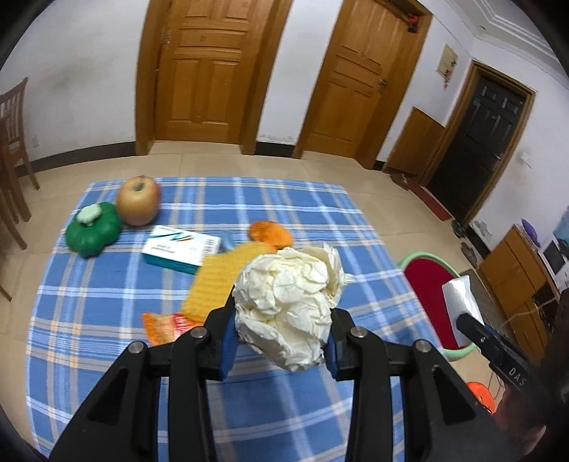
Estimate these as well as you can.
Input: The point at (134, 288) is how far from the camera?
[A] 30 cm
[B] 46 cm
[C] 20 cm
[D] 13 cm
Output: [C]
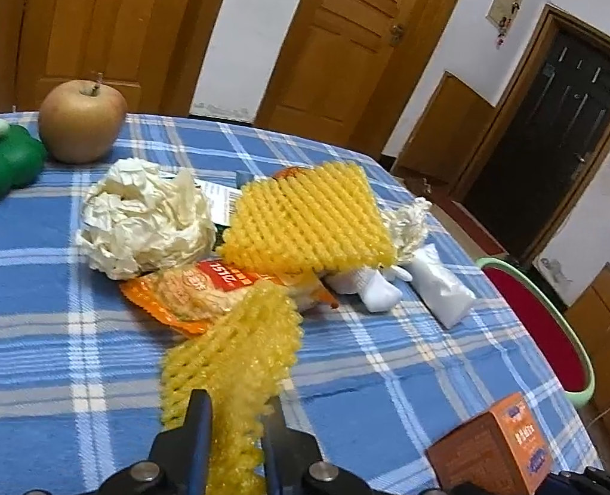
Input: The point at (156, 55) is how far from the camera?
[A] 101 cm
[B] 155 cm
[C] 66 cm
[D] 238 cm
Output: [B]
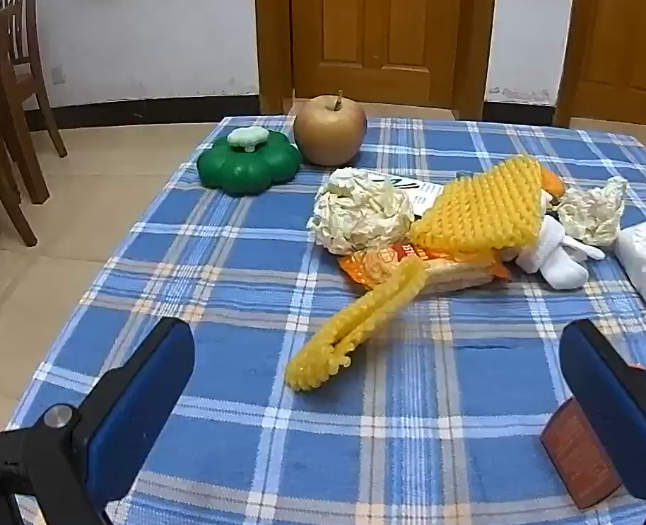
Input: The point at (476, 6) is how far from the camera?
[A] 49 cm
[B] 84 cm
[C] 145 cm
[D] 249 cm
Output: [C]
